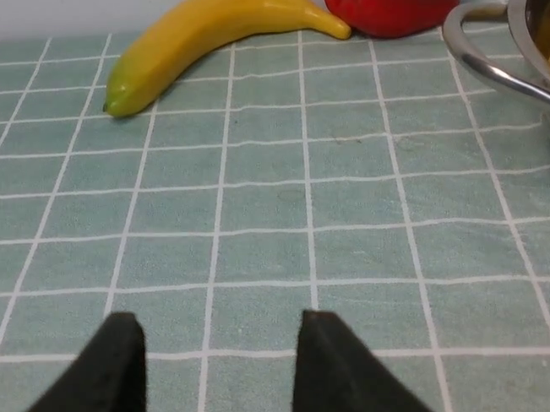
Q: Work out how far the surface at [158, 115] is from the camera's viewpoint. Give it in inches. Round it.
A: Roughly 17 inches.
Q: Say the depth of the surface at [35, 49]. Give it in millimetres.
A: I'd say 494 millimetres.
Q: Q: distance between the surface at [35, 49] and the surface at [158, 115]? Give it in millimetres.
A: It's about 127 millimetres.
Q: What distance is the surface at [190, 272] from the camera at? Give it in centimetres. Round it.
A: It's 33 centimetres away.
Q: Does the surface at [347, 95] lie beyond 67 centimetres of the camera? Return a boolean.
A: False
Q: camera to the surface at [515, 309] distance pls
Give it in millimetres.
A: Roughly 309 millimetres.
